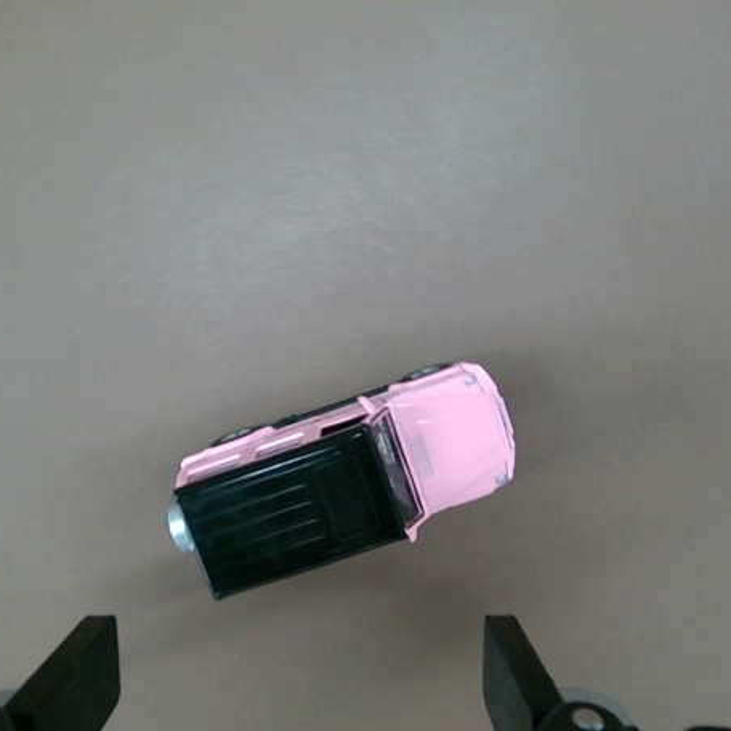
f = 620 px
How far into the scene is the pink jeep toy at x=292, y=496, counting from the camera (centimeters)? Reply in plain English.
I'd say 21.2 centimeters.
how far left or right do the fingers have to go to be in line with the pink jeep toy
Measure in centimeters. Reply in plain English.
0.6 centimeters to the left or so.
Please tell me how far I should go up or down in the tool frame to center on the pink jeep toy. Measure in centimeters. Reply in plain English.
Just 2.2 centimeters up.
